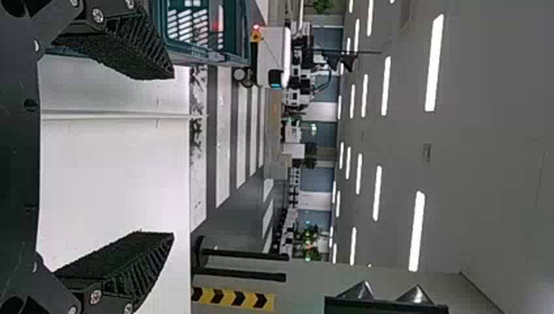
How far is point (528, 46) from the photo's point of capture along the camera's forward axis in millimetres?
2208

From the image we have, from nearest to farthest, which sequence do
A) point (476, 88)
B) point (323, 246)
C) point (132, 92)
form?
point (132, 92) < point (476, 88) < point (323, 246)

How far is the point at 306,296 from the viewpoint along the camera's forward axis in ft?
8.185

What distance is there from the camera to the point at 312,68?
10331mm

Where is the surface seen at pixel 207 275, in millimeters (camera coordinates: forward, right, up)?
(2411, -598, -1023)

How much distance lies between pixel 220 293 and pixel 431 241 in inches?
109.50

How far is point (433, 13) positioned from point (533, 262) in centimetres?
343.5

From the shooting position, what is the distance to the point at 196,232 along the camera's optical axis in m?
2.708

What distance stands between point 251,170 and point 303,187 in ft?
23.205

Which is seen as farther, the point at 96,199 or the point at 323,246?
the point at 323,246

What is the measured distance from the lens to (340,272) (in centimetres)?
289.8

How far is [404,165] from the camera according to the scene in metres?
4.843

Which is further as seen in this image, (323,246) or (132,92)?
(323,246)

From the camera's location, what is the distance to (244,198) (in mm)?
4789

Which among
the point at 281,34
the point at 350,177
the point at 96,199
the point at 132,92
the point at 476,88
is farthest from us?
the point at 350,177

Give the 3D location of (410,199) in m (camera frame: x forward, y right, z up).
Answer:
(4.483, 2.124, -0.697)

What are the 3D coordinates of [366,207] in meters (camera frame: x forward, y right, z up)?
(7.487, 2.362, -1.368)

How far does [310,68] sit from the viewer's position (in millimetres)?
9677

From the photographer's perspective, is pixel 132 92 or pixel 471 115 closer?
pixel 132 92

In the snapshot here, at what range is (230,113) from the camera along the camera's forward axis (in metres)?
3.680

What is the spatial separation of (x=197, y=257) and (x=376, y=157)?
17.114 feet

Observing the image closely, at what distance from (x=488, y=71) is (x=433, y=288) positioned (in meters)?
2.136

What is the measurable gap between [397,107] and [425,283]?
3526 millimetres
